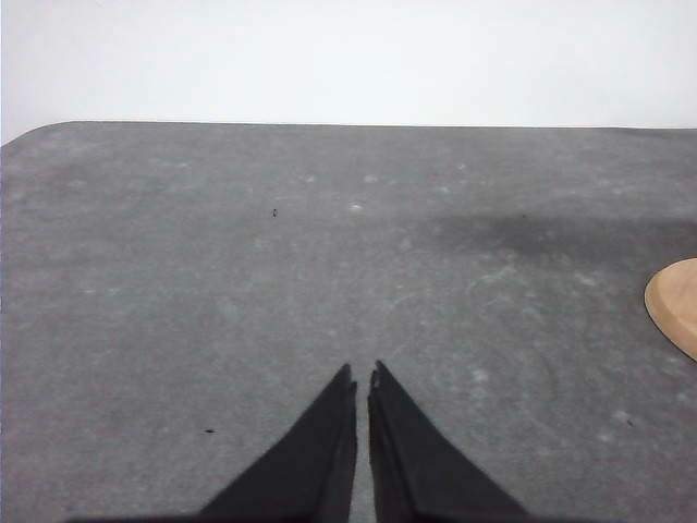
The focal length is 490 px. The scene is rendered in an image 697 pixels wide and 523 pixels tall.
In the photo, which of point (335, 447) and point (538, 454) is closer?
point (335, 447)

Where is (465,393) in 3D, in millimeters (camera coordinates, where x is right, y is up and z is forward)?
(58, -75, 278)

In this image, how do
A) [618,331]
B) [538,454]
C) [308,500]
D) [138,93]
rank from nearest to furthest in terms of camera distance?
[308,500], [538,454], [618,331], [138,93]

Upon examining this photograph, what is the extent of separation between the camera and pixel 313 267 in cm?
38.6

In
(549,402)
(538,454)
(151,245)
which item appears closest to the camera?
(538,454)

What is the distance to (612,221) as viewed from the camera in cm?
46.8

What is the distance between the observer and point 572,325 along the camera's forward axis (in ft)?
1.09

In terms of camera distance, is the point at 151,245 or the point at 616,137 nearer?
the point at 151,245

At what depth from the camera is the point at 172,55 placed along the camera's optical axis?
25.53 inches

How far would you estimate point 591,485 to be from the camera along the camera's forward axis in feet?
0.76

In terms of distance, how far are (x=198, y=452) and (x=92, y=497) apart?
0.05 metres

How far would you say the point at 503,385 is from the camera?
0.933 feet

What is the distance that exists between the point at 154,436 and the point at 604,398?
0.24 meters

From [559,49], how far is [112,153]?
1.913 feet

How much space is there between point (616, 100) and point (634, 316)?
479 millimetres

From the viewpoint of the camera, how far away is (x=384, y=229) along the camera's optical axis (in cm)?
44.3

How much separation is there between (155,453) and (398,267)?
0.21 metres

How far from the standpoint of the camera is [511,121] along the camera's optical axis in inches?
28.11

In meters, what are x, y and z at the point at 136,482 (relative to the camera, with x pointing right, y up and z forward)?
(-0.103, -0.101, 0.228)

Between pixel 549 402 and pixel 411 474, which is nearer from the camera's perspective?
pixel 411 474

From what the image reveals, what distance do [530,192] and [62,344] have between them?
0.44 meters

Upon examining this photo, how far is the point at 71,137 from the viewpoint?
628 mm

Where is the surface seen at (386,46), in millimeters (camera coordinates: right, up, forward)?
(31, 282, 653)
